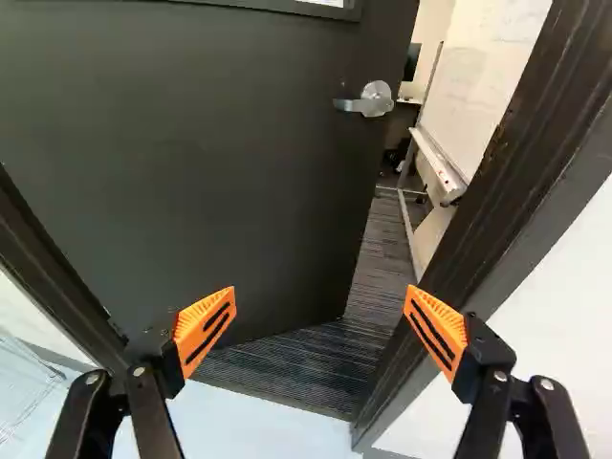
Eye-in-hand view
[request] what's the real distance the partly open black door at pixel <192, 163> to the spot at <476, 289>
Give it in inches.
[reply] I'd say 23.9 in.
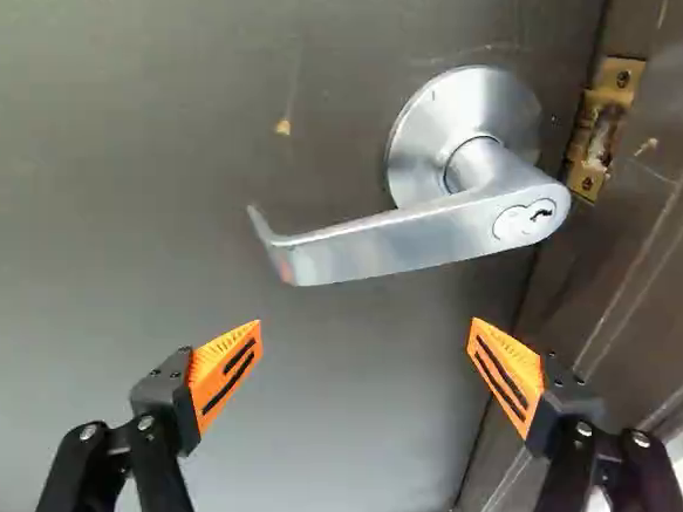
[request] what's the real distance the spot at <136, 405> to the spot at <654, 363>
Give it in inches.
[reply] I'd say 9.3 in.
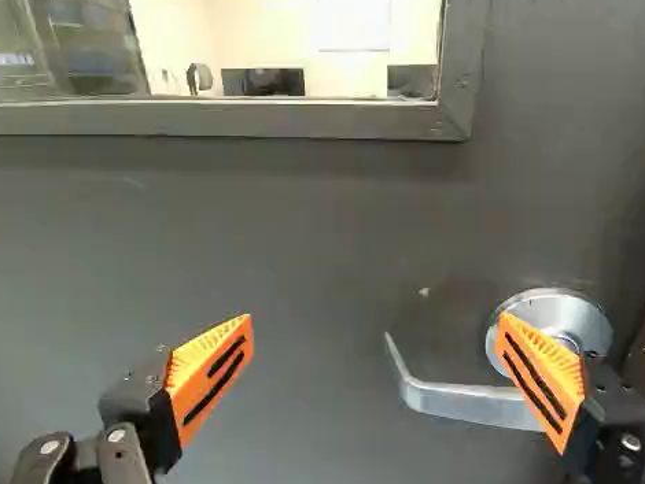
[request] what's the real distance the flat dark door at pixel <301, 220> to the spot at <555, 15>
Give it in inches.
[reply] I'd say 7.2 in.
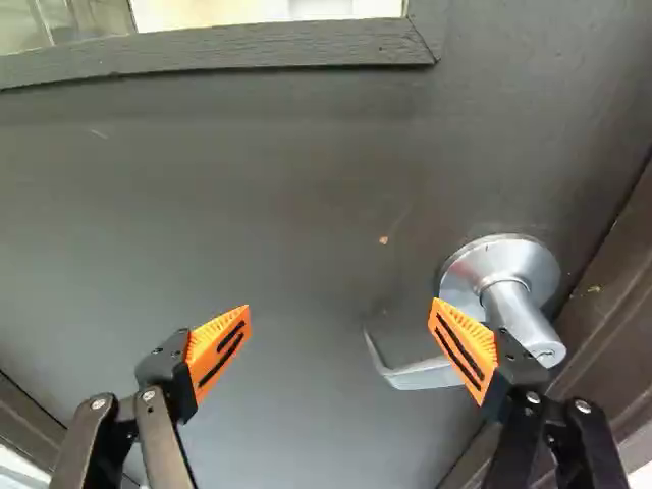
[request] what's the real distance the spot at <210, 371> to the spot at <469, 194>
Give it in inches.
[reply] I'd say 7.7 in.
